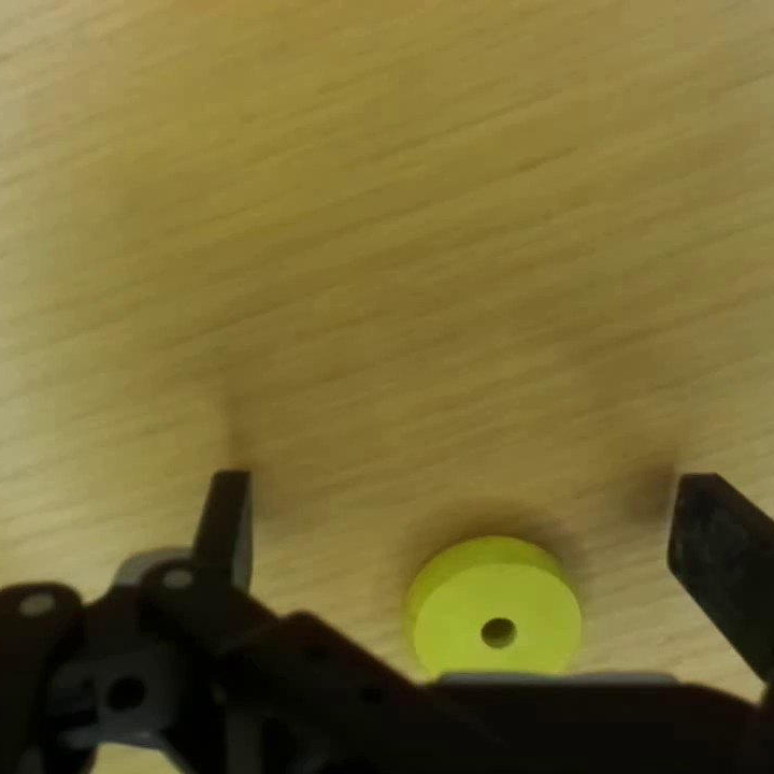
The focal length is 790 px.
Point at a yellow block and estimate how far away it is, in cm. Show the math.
Position in the image: (491, 598)
Endpoints: (408, 609), (578, 603)
Size in pixels = √((578 − 408)² + (609 − 603)²) = 170 px
Actual size ≈ 3.7 cm
Depth = focal length × actual size / size in pixels = 790 × 3.7 / 170 = 17.2 cm
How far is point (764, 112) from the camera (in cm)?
14.1
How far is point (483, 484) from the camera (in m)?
0.168
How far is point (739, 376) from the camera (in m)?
0.158
